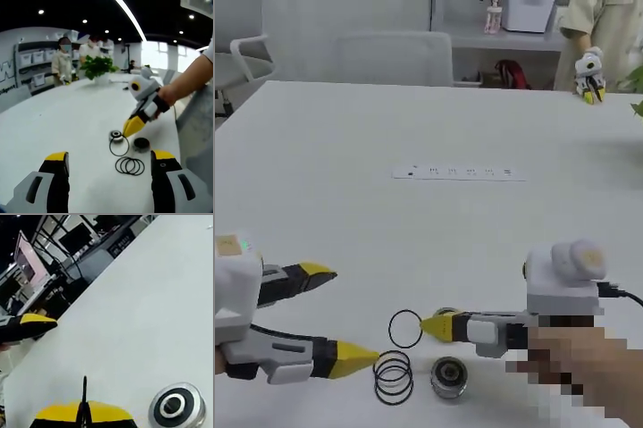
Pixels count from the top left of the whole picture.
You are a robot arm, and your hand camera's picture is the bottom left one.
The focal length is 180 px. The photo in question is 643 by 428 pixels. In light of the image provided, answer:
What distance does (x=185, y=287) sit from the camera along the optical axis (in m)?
0.248

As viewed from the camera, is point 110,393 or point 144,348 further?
point 144,348

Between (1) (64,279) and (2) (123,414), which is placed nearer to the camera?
(2) (123,414)

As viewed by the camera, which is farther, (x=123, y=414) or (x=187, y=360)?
(x=187, y=360)

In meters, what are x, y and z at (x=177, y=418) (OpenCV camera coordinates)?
(0.051, 0.066, 0.106)

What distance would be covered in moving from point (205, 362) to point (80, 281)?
2.422 meters

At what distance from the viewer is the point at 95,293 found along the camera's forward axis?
1.786ft

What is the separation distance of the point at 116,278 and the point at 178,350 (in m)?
0.375

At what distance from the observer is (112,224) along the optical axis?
232.1 cm

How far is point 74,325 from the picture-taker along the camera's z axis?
45.9cm

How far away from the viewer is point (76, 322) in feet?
1.523

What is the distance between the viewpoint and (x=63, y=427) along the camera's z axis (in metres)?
0.072

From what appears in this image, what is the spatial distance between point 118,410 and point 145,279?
0.317m

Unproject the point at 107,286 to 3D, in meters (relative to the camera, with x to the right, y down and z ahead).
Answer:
(0.005, -0.099, 0.517)

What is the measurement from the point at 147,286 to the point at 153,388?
221mm

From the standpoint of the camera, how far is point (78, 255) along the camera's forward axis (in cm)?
243.5

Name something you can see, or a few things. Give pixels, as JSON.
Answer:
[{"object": "ring", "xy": [83, 392]}]

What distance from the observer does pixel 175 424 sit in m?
0.104
